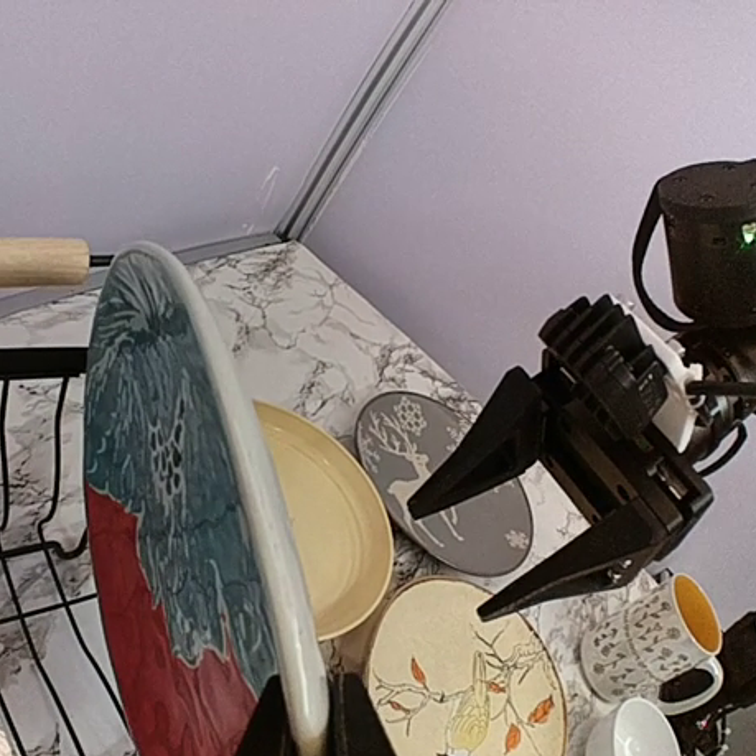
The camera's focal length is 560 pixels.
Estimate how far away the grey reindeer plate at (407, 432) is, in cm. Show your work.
Real size ≈ 20.7 cm
Edge pixels: (368, 406), (516, 567)
Size in the image = sqrt((516 - 368)^2 + (567 - 406)^2) = 219 px
Distance = focal length * real size / size in the image = 560 * 20.7 / 219 = 52.9 cm
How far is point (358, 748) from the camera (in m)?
0.07
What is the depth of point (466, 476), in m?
0.24
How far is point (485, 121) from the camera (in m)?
0.59
